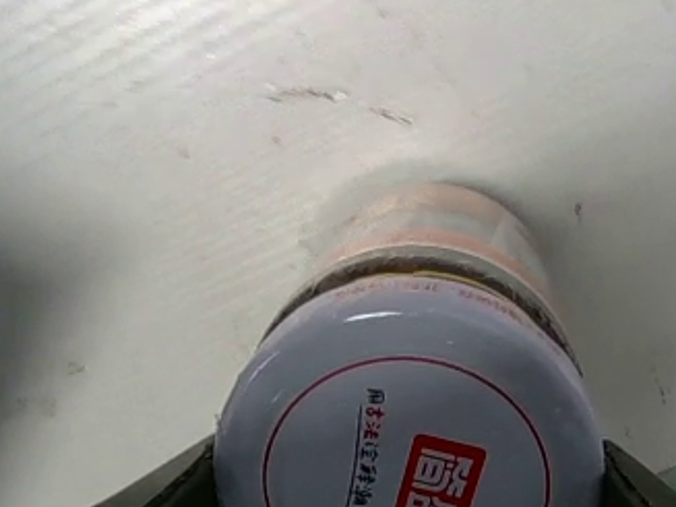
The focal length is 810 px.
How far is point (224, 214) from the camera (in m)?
0.213
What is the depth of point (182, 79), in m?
0.200
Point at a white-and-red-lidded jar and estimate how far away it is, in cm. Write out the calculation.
Location: (412, 448)
Opposite edges: (220, 488), (572, 363)
Span in the image = sqrt((572 - 220)^2 + (488 - 363)^2) = 374 px
Real span: about 5.9 cm
Depth = focal length * real span / span in the image = 810 * 5.9 / 374 = 12.8 cm
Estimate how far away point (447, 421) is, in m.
0.121
